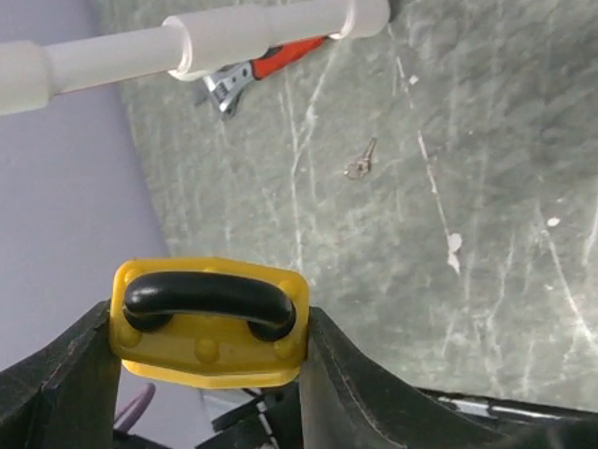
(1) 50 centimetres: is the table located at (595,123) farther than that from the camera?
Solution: no
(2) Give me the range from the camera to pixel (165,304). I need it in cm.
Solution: 11.6
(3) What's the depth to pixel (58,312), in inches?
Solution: 31.0
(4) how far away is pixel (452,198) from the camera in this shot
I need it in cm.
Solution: 45.2
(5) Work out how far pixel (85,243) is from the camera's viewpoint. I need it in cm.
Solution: 81.7
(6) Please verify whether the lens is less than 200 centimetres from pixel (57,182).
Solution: yes
